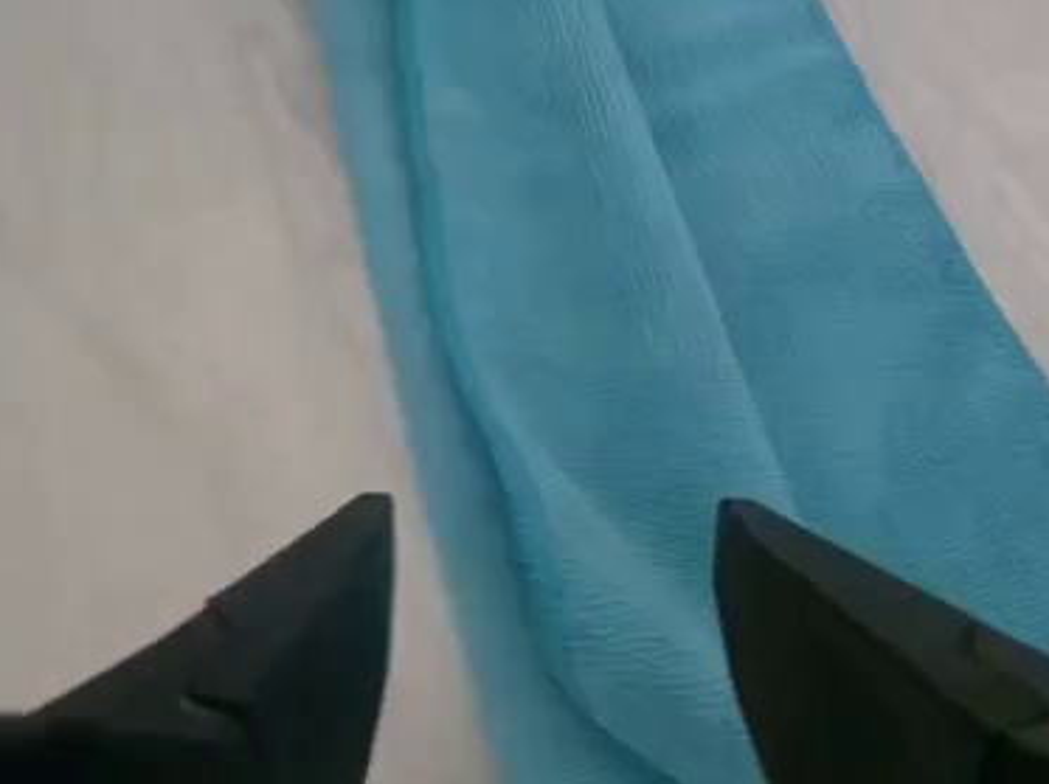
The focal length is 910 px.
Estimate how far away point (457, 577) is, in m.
0.202
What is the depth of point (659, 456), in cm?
20.7
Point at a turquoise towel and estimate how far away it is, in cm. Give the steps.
Pixel: (693, 324)
Opposite edges: (403, 399), (964, 253)
Size in pixels = √((964 − 403)² + (399 − 253)²) = 580 px
Physical size ≈ 14.1 cm
Depth = focal length × physical size ÷ size in pixels = 910 × 14.1 ÷ 580 = 22.1 cm
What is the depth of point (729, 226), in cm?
23.1
